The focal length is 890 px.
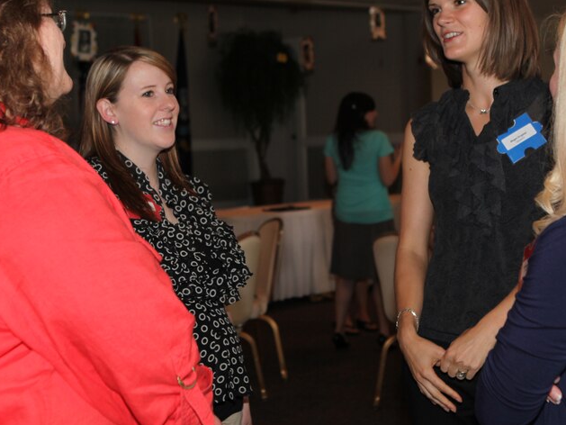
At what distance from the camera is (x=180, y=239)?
2071 millimetres

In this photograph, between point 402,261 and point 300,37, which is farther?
point 300,37

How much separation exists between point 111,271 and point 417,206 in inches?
44.5

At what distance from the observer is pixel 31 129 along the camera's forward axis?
3.74 ft

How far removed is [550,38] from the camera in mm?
1798

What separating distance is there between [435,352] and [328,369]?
385 centimetres

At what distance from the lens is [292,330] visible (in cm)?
679

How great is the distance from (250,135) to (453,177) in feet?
29.2

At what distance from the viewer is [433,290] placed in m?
1.94

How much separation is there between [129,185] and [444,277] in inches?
29.6

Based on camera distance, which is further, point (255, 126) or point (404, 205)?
point (255, 126)

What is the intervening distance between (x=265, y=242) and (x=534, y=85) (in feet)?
12.3

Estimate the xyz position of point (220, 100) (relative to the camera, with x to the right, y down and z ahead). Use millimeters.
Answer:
(-739, -1333, 10563)

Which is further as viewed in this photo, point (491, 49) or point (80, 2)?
point (80, 2)

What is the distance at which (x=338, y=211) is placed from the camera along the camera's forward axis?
6341mm

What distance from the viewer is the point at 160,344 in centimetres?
111

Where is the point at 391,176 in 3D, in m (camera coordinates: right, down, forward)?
(0.75, -0.25, 6.19)

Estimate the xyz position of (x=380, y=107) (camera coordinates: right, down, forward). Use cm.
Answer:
(135, -145, 1235)

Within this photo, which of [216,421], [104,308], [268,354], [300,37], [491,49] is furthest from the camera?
[300,37]

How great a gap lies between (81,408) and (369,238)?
513 cm

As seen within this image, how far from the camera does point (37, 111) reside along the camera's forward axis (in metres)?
1.18

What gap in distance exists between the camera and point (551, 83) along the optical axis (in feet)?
4.77

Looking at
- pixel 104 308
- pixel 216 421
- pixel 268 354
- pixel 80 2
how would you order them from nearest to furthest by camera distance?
1. pixel 104 308
2. pixel 216 421
3. pixel 268 354
4. pixel 80 2
